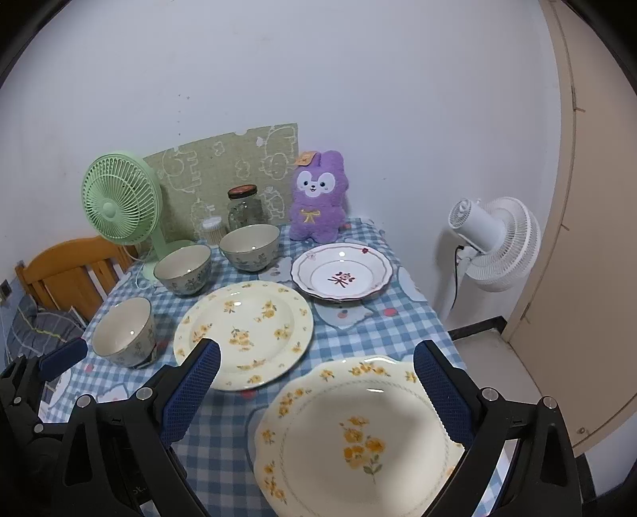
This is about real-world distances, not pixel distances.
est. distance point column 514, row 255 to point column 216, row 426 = 698 millimetres
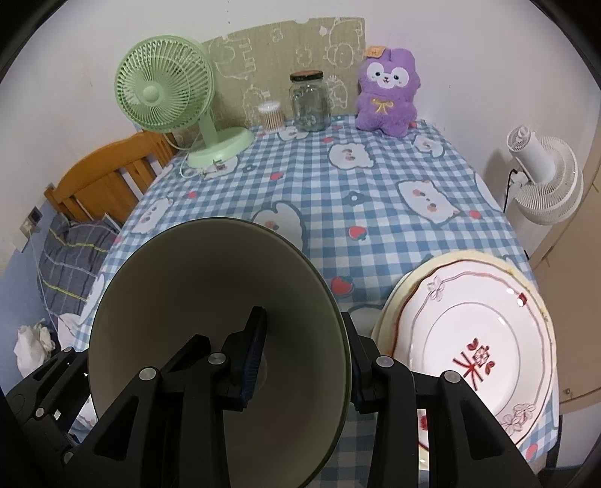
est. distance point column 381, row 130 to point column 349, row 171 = 194 millimetres
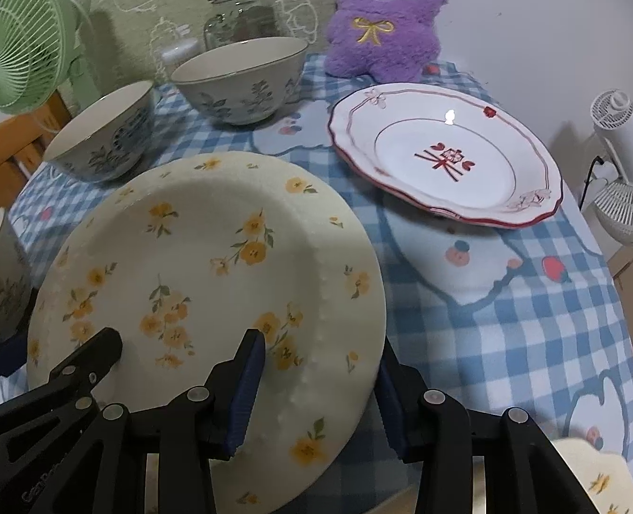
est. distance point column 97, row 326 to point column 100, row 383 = 36 millimetres
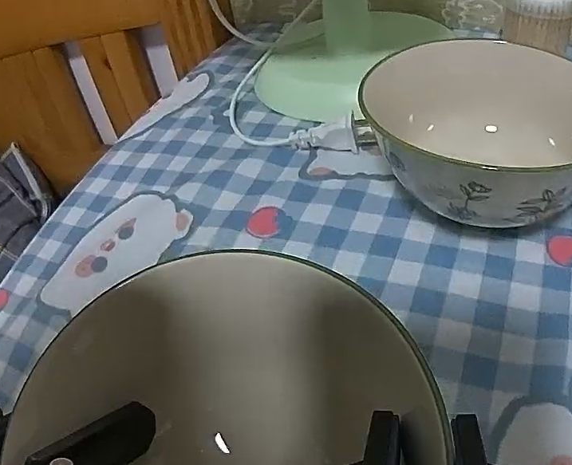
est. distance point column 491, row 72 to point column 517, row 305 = 133 millimetres
